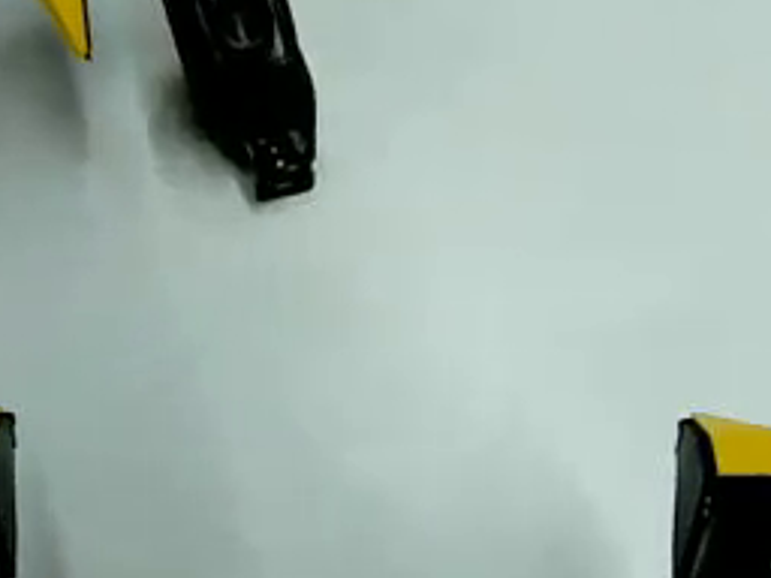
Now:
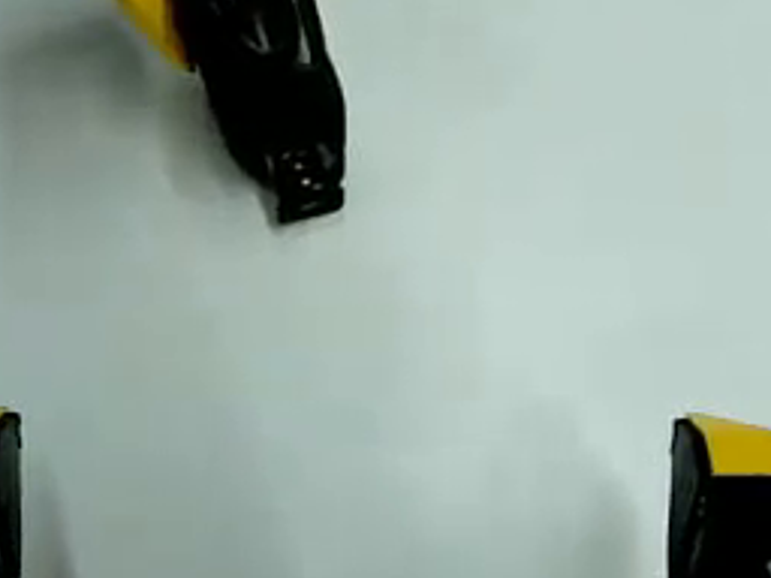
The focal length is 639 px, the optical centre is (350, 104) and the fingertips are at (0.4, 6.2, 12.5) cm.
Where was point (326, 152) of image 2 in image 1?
[299, 138]
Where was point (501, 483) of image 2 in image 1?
[468, 482]
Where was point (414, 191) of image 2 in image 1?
[379, 181]
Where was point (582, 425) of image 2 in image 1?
[544, 419]
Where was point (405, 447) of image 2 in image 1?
[374, 443]
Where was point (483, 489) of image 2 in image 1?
[450, 488]
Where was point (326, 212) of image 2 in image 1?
[300, 191]
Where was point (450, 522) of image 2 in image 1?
[422, 520]
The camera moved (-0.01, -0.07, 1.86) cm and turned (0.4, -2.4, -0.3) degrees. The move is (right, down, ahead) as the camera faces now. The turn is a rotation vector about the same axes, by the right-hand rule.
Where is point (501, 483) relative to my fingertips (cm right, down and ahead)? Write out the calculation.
Match in image 1: (468, 482)
Lens distortion: too large to triangulate
Depth by eye ≈ 13.7 cm
Right of the camera ≈ 3.8 cm
Down from the camera ≈ 9.5 cm
From the fingertips = (right, down, depth) - fingertips = (3.8, 9.5, 13.7) - (0.4, 6.2, 12.5) = (3.4, 3.3, 1.2) cm
Between the fingers? no
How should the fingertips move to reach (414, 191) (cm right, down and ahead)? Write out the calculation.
Match in image 1: (379, 181)
Lens distortion: small
Corrected for the turn = (379, 181) rotated by (-0.4, 2.4, 0.3) degrees = (406, 186)
Parallax in x = 406 - 414 = -8 px, too small to triangulate
Depth by eye ≈ 21.8 cm
Right of the camera = (x - centre x) * depth / focal length = (414 - 350) * 21.8 / 639 = 2.2 cm
Down from the camera = (y - centre y) * depth / focal length = (191 - 104) * 21.8 / 639 = 3.0 cm
From the fingertips = (right, down, depth) - fingertips = (2.2, 3.0, 21.8) - (0.4, 6.2, 12.5) = (1.8, -3.2, 9.3) cm
Between the fingers? no
